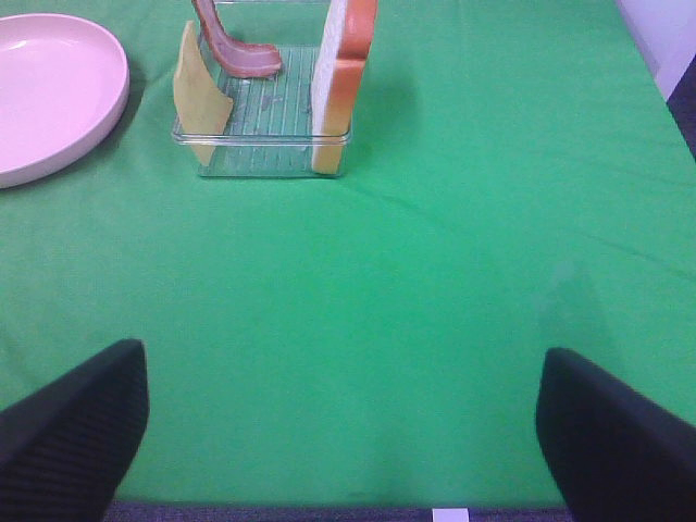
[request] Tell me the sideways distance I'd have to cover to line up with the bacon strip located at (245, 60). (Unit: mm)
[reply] That's 86 millimeters left.
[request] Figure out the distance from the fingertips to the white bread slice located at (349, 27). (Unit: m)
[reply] roughly 0.277 meters
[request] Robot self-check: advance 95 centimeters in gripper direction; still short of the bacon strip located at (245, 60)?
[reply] No.
